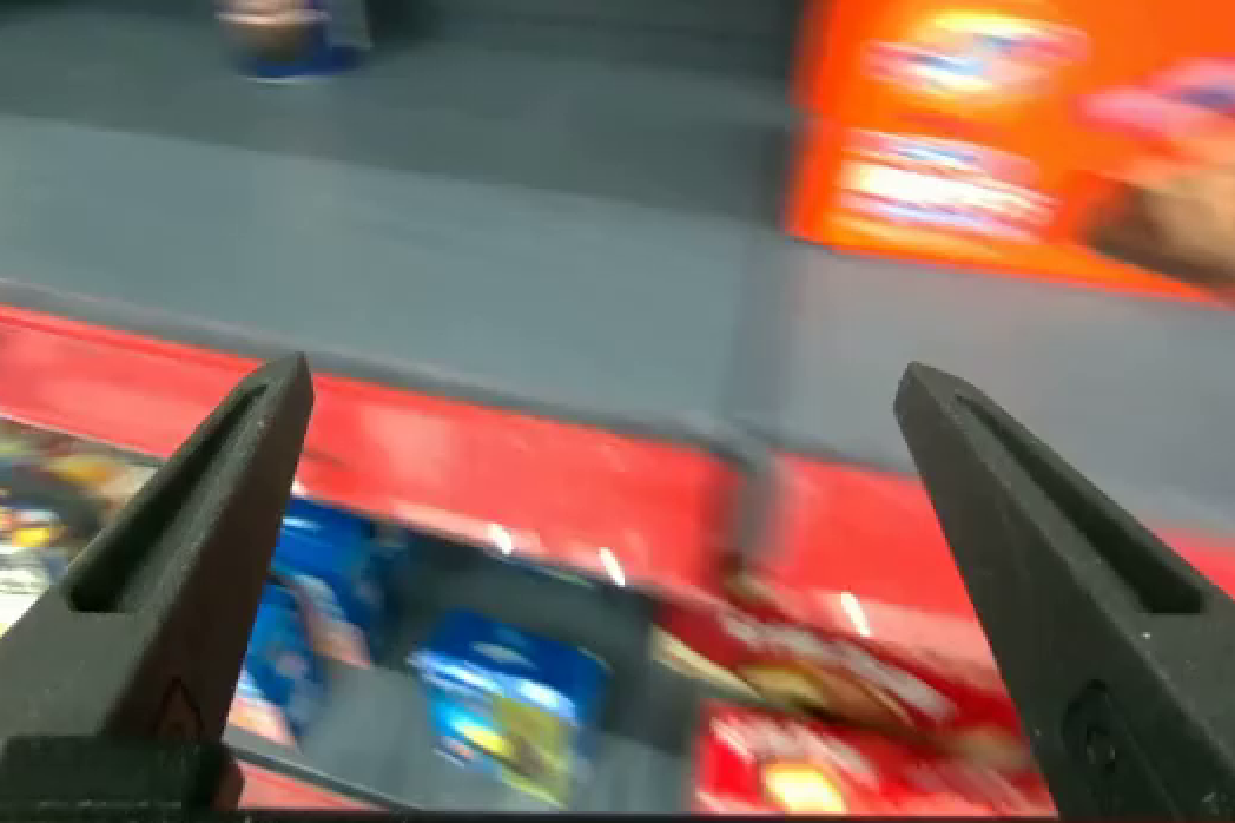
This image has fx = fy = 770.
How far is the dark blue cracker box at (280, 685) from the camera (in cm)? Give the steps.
Physical size ≈ 8.9 cm
Edges: (268, 737), (301, 606)
Apparent size = √((301 - 268)² + (737 - 606)²) = 135 px
Depth = focal length × physical size / apparent size = 770 × 8.9 / 135 = 50.8 cm
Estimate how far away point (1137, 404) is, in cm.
19.4
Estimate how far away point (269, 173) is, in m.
0.298
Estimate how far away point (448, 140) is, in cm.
31.9
